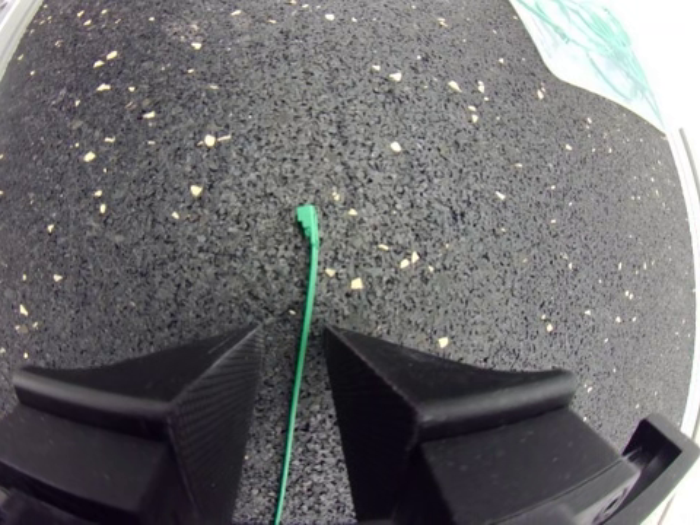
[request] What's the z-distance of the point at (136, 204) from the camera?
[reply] 10.8cm.
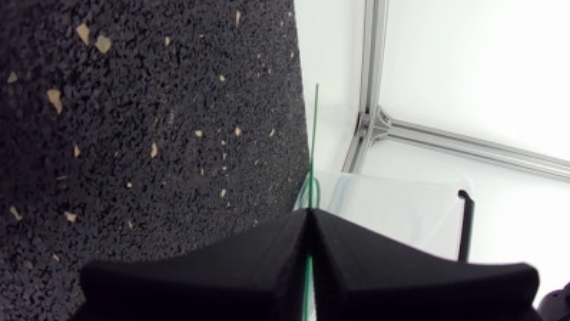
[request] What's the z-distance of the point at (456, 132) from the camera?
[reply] 74.2cm.
